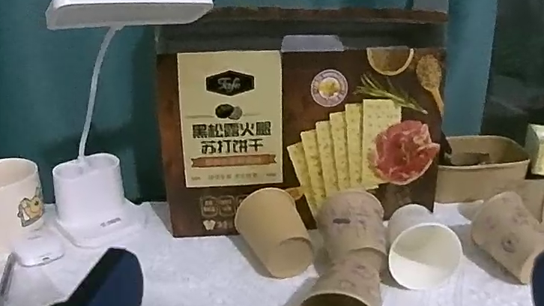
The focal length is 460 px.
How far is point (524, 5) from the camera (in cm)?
144.4
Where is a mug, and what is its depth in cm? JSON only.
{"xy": [1, 207], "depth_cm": 40.5}
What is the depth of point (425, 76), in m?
0.533
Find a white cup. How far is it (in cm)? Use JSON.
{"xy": [425, 250], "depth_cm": 43.3}
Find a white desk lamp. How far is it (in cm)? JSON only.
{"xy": [88, 190], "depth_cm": 48.6}
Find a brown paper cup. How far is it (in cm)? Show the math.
Pixel: (267, 220)
Edges: (250, 194), (303, 270)
Span in the image = √((303 - 250)² + (270 - 194)²) = 93 px
True span ≈ 9.7 cm
Distance from the camera = focal length · true span / span in the image = 460 · 9.7 / 93 = 48.0 cm
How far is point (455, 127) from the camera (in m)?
0.691
